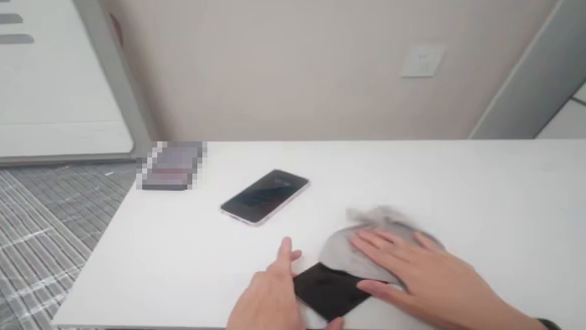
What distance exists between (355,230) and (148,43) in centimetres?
81.2

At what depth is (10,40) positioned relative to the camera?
62.9 centimetres

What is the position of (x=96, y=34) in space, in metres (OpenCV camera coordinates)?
(-0.387, -0.333, 0.650)

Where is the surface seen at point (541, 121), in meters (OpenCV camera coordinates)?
(0.629, -0.137, 0.916)

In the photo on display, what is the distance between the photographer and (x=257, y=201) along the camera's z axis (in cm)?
45.7

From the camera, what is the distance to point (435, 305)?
288mm

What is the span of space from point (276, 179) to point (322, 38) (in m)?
0.711

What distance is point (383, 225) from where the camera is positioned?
411 mm

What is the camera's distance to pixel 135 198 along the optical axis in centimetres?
46.6

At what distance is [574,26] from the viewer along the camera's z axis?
0.844m

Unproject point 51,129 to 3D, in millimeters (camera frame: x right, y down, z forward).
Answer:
(-597, -116, 762)

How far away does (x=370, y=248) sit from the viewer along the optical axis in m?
0.369

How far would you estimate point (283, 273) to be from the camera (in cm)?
27.7

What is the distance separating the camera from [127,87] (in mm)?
732
